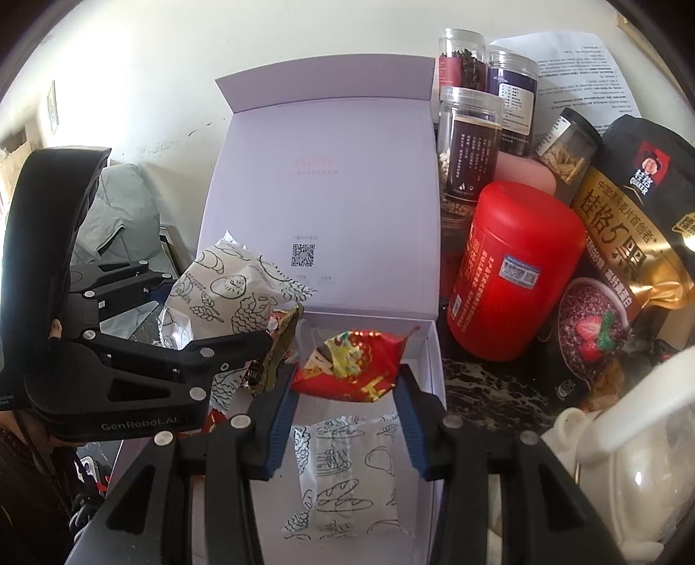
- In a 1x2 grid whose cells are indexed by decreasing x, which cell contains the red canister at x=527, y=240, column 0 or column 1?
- column 0
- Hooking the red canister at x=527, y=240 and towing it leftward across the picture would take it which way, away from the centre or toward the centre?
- toward the centre
